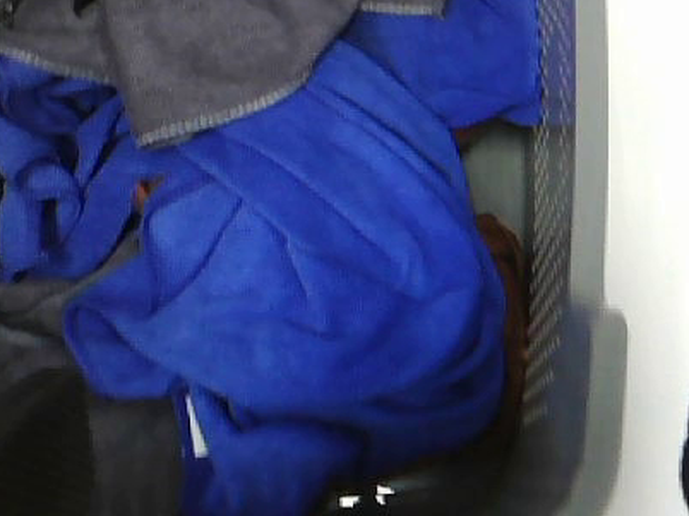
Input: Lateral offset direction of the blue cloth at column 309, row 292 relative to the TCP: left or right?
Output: left
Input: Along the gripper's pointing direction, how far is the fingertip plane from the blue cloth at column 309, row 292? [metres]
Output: 0.204 metres
